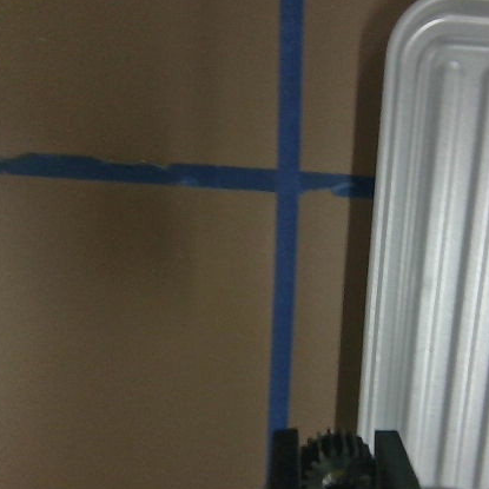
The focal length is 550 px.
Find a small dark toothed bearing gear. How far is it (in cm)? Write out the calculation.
Pixel: (336, 458)
Edges: (302, 473), (374, 473)
Size in the image = 374 - 302 = 72 px
True size ~ 1.8 cm
Distance = focal length * true size / size in the image = 550 * 1.8 / 72 = 13.8 cm
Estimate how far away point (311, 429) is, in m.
0.273
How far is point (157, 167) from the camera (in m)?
0.241
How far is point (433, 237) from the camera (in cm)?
24.9
